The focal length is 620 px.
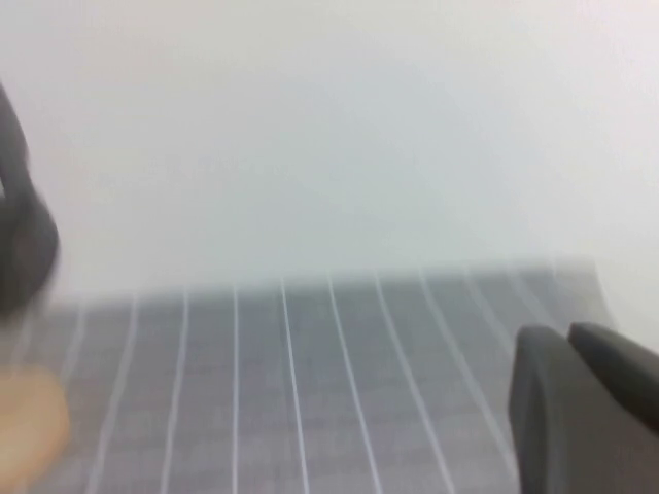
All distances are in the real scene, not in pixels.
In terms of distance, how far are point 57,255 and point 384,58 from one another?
35.9 centimetres

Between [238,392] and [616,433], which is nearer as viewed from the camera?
[616,433]

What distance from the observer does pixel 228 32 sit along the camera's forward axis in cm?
52.4

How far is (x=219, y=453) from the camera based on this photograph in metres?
0.49

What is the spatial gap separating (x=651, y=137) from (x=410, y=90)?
0.791 ft

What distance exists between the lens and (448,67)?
55.7 centimetres

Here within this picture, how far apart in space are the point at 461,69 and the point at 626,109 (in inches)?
6.49

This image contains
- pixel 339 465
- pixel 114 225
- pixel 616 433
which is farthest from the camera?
pixel 114 225

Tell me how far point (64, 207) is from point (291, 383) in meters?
0.27

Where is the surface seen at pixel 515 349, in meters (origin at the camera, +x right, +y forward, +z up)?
(0.187, 0.604, -0.092)

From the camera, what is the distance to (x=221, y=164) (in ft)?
1.89

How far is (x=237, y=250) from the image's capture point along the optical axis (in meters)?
0.62

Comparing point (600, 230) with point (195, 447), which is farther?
point (600, 230)

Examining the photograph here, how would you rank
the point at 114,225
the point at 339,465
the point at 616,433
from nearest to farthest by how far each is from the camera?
the point at 616,433 < the point at 339,465 < the point at 114,225

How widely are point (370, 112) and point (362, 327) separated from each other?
0.22 m

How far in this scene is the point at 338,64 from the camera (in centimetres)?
54.3

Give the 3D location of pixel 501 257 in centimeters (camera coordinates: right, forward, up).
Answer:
(18.6, 64.2, -0.4)

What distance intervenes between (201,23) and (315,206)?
19.3 cm

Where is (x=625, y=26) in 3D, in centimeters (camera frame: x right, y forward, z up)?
(26.6, 54.8, 20.0)

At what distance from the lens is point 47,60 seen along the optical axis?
1.726 feet

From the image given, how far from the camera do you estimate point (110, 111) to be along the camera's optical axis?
21.64 inches

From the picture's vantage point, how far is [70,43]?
52.1 cm
